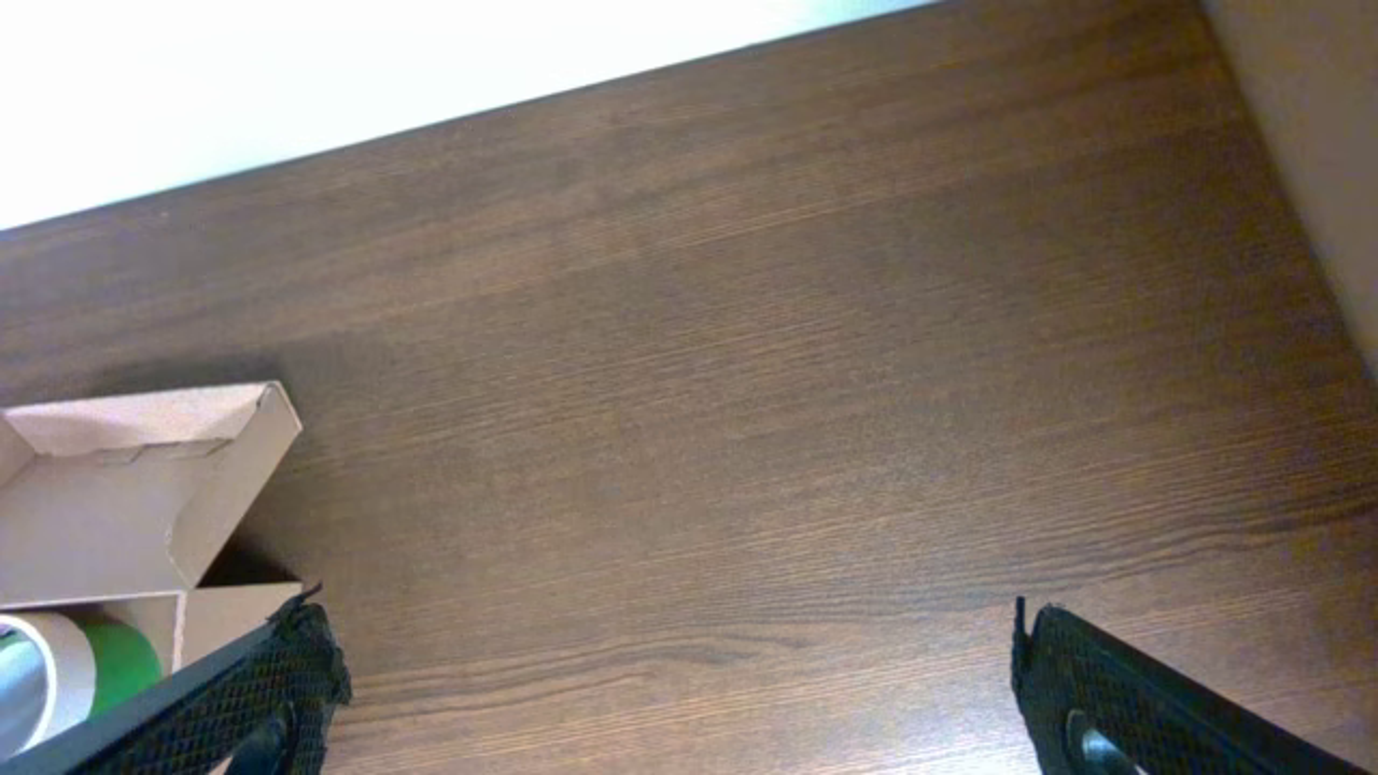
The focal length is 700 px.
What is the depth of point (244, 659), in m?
0.075
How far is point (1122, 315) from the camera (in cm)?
45.6
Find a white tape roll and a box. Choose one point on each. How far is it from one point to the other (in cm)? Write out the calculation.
White tape roll: pixel (46, 657), depth ≈ 39.0 cm
Box: pixel (136, 472), depth ≈ 46.0 cm
Offset across the image ≈ 9.5 cm
Depth offset = 46.0 - 39.0 = 7.0 cm
Distance = sqrt(offset across the image^2 + depth offset^2) = sqrt(9.5^2 + 7.0^2) = 11.8 cm
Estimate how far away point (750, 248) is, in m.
0.489
